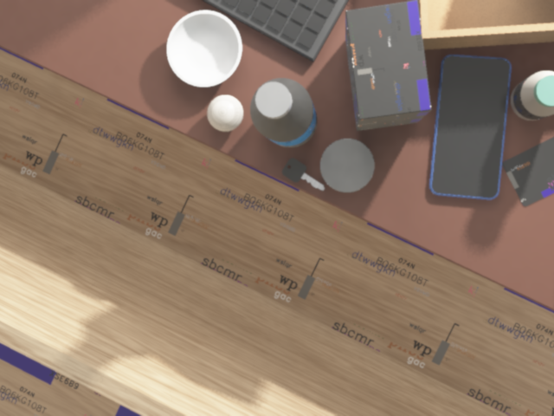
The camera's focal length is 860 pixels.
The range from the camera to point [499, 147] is 93.0 cm.
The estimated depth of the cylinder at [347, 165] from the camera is 92.2 cm.
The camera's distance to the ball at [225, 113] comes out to 92.1 cm.
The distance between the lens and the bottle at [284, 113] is 72.5 cm.
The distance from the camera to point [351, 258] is 172.7 cm.
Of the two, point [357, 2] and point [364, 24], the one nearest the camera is point [364, 24].
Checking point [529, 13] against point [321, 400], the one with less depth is point [529, 13].
